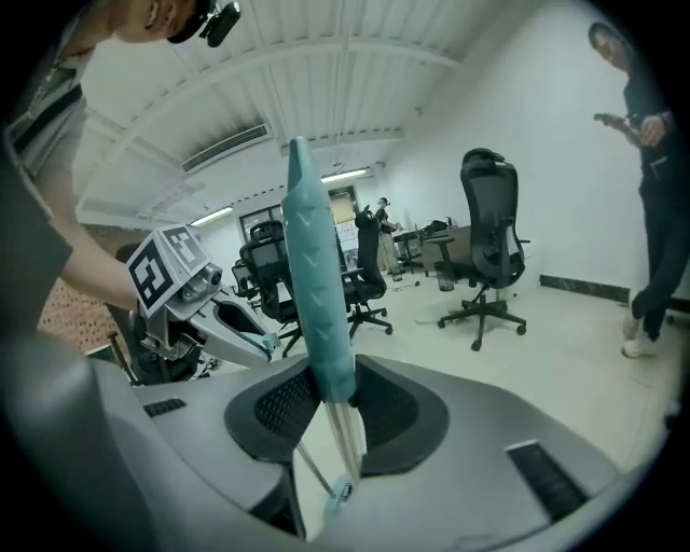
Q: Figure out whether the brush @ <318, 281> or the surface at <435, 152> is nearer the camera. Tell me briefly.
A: That would be the brush @ <318, 281>.
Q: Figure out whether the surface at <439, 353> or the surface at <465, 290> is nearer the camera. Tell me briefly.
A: That would be the surface at <439, 353>.
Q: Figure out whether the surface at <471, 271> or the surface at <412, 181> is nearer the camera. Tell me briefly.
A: That would be the surface at <471, 271>.
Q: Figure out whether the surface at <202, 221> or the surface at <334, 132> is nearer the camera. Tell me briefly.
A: That would be the surface at <334, 132>.
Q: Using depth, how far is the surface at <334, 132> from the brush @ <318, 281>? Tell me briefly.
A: Estimated: 3.29m.
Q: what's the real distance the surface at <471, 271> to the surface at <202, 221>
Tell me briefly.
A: It's about 4.72m.
